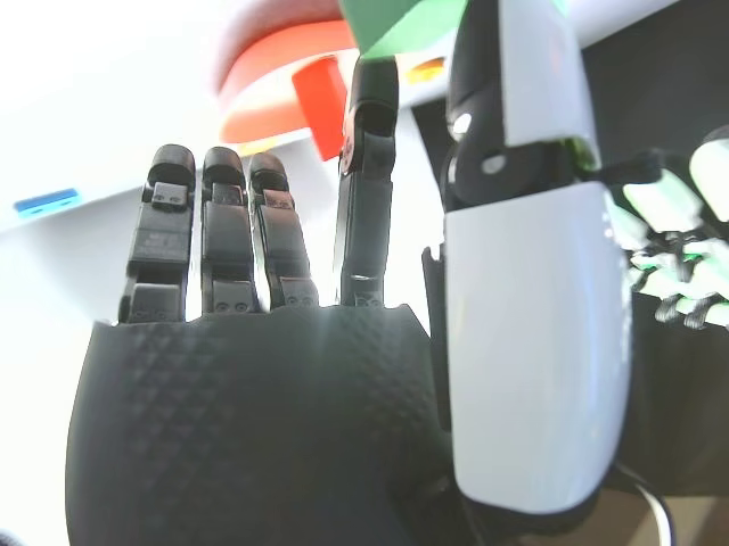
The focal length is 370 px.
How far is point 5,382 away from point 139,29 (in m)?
0.422

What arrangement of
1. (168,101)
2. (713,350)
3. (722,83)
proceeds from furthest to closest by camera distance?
(713,350) → (722,83) → (168,101)

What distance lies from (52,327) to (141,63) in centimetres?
35.0

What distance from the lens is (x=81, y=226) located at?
1.282 ft

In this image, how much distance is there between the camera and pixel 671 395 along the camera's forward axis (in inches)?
29.07

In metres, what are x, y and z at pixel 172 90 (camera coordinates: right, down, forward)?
(-0.123, -0.129, 0.224)

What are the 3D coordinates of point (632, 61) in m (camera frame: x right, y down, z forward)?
(0.471, -0.410, 0.607)

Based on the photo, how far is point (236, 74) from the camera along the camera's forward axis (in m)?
0.194

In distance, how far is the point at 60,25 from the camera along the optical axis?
5.38 inches

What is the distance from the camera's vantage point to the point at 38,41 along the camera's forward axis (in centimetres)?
13.9

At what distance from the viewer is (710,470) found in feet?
2.465

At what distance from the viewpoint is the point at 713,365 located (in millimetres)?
717

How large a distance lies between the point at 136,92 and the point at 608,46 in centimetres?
78.6

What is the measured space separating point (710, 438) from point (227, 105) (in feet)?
3.511

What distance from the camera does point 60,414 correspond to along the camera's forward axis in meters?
0.401

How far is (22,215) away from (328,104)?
0.283 meters

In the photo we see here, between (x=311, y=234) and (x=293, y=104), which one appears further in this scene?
(x=311, y=234)

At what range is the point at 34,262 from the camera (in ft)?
1.211

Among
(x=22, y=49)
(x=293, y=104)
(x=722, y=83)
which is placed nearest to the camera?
(x=22, y=49)

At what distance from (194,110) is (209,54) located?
8.0 cm

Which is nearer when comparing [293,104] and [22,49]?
[22,49]

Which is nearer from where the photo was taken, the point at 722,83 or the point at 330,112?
the point at 330,112

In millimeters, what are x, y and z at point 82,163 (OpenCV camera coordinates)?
(-223, -102, 274)
